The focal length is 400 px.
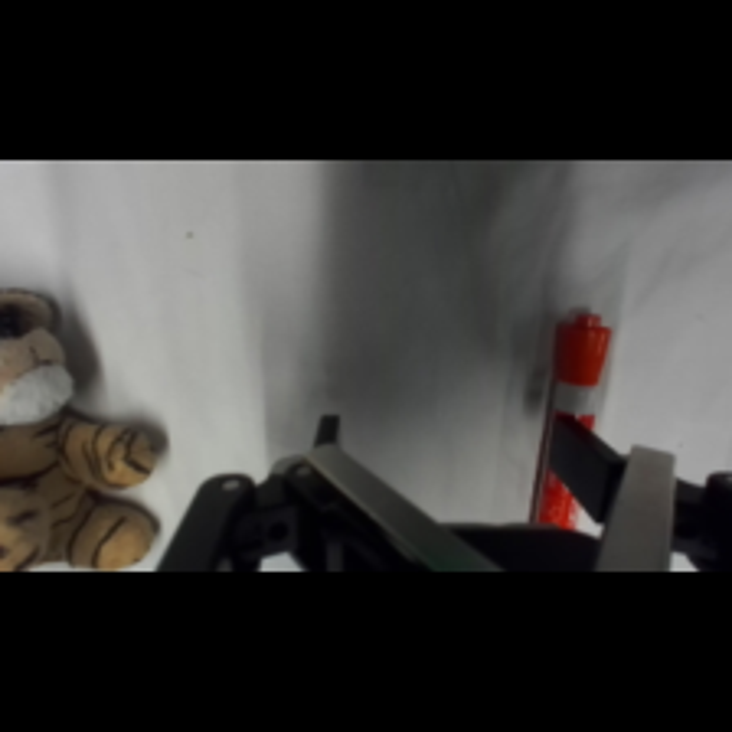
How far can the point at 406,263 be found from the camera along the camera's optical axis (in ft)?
0.554

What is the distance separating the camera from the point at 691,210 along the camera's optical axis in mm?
166

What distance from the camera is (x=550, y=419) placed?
18.6cm

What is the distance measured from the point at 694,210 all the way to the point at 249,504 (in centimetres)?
20.6

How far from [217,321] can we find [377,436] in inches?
3.54

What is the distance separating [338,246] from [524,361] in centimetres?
9.8

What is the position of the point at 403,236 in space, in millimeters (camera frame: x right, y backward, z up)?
(15, -166, 57)

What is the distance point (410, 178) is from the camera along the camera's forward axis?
0.526 feet

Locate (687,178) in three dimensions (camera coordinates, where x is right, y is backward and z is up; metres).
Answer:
(0.132, -0.163, 0.080)

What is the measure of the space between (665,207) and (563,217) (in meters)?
0.042

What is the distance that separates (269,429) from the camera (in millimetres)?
188

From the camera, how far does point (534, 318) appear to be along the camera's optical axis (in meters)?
0.176

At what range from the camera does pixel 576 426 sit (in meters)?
0.135

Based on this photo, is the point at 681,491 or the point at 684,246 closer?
the point at 681,491

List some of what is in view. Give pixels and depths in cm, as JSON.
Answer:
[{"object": "tiger soft toy", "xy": [57, 449], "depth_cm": 16.8}, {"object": "red pen", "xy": [573, 393], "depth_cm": 17.9}]

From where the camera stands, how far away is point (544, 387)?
18.5cm

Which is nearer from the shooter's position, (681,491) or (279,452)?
(681,491)
